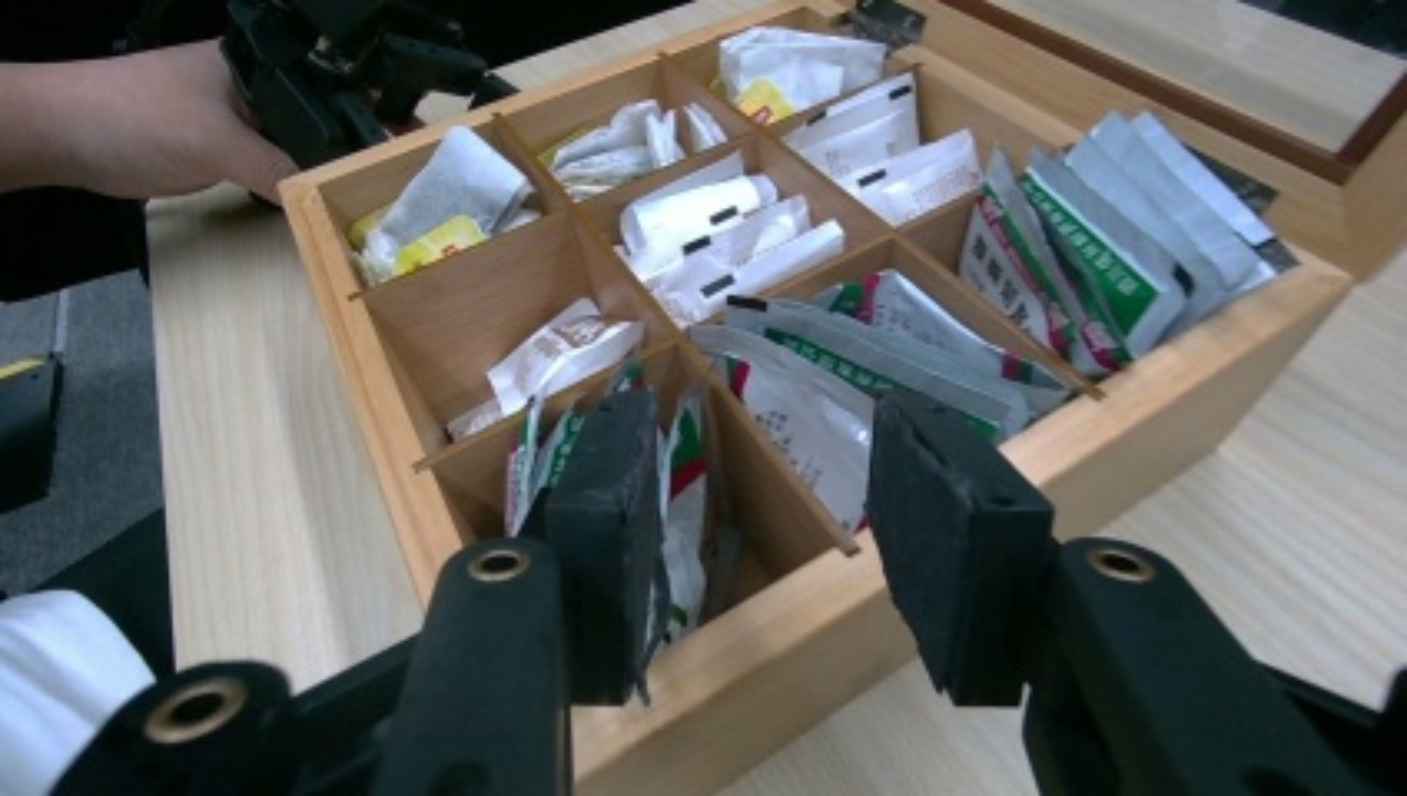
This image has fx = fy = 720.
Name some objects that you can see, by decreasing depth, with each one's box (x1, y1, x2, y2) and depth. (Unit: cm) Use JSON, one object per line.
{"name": "white paper packet", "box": [551, 100, 660, 169], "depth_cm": 27.9}
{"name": "white paper packet", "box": [684, 103, 727, 153], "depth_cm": 26.0}
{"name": "white paper packet", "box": [786, 73, 923, 179], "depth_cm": 25.6}
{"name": "white paper packet", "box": [840, 129, 982, 226], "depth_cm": 24.1}
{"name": "white paper packet", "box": [621, 153, 777, 259], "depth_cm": 24.1}
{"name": "white paper packet", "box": [448, 298, 644, 441], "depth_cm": 20.9}
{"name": "green white packet", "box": [813, 269, 1072, 418], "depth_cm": 19.8}
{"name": "green white packet", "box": [959, 146, 1075, 358], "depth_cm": 19.4}
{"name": "green white packet", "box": [687, 325, 873, 531], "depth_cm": 17.8}
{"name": "green white packet", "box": [1019, 149, 1185, 358], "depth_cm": 17.7}
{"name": "green white packet", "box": [723, 298, 1032, 441], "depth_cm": 17.2}
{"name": "green white packet", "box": [660, 381, 707, 643], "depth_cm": 16.9}
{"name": "wooden compartment box", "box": [282, 0, 1354, 793], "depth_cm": 13.6}

